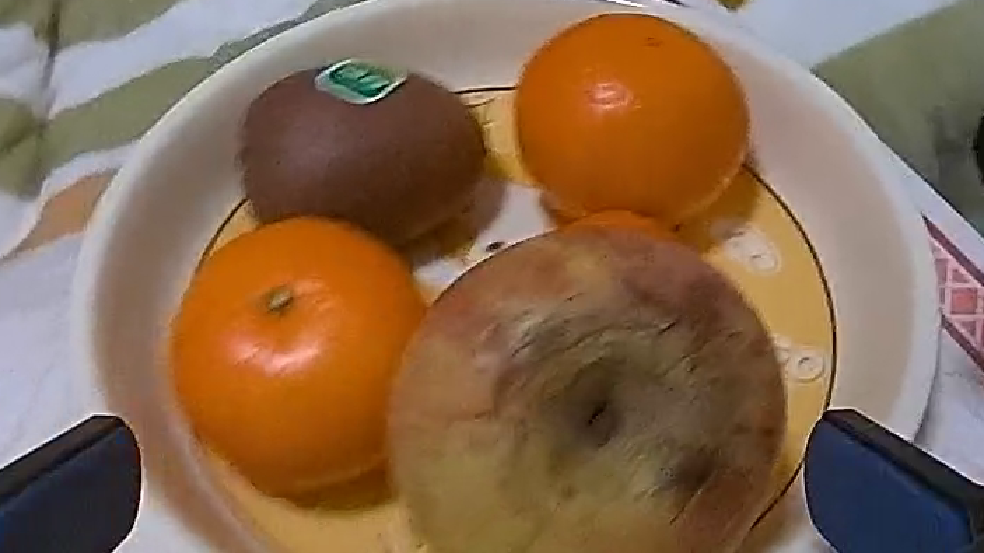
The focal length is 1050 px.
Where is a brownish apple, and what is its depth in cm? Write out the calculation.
Position in the image: (587, 402)
Opposite edges: (397, 489), (776, 362)
Span in pixels = sqrt((776 - 397)**2 + (489 - 362)**2) = 400 px
Physical span ~ 6.9 cm
Depth = focal length * physical span / span in pixels = 1050 * 6.9 / 400 = 18.1 cm
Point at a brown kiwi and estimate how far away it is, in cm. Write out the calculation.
Position in the image: (361, 143)
Opposite edges: (242, 130), (483, 169)
Span in pixels = sqrt((483 - 242)**2 + (169 - 130)**2) = 244 px
Physical span ~ 6.1 cm
Depth = focal length * physical span / span in pixels = 1050 * 6.1 / 244 = 26.2 cm
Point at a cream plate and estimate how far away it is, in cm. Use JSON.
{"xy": [820, 238], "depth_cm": 26.1}
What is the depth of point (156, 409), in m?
0.225
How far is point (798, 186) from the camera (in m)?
0.271
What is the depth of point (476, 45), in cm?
30.8
